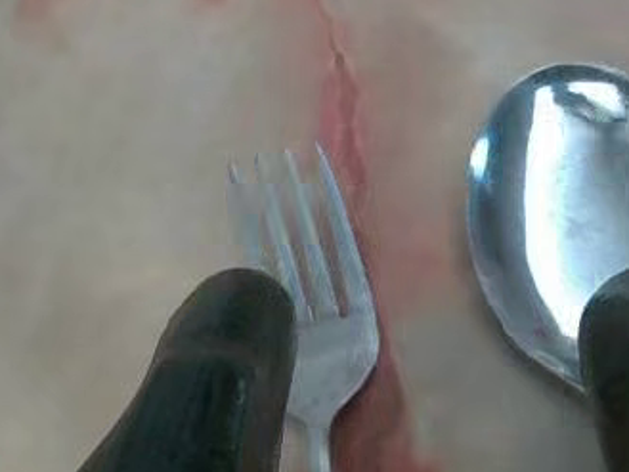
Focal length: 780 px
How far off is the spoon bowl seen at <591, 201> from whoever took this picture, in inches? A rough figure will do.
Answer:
5 inches.
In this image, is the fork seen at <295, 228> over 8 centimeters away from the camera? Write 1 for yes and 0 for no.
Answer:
1
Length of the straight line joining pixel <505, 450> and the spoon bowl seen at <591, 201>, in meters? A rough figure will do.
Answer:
0.04 meters.
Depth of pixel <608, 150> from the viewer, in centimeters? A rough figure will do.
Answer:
13 centimeters.
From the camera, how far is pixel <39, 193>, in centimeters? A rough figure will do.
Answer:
20 centimeters.
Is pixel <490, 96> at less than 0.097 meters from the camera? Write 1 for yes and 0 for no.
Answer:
0
